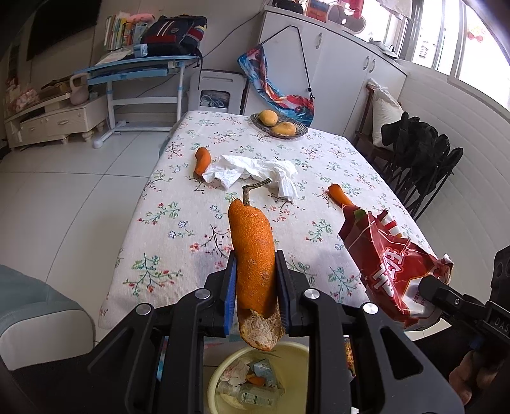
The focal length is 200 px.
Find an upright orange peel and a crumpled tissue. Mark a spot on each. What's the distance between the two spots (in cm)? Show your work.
Upright orange peel: at (251, 248), depth ≈ 10.8 cm
Crumpled tissue: at (255, 170), depth ≈ 28.7 cm
Difference across the image ≈ 7.7 cm
Depth difference = 28.7 - 10.8 = 17.9 cm
Distance = sqrt(difference across the image^2 + depth difference^2) = sqrt(7.7^2 + 17.9^2) = 19.5 cm
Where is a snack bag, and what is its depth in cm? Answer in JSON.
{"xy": [387, 260], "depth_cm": 12.8}
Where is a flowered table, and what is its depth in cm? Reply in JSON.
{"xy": [178, 241], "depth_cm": 19.1}
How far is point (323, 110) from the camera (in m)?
1.23
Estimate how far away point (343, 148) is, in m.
0.50
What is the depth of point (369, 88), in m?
1.07
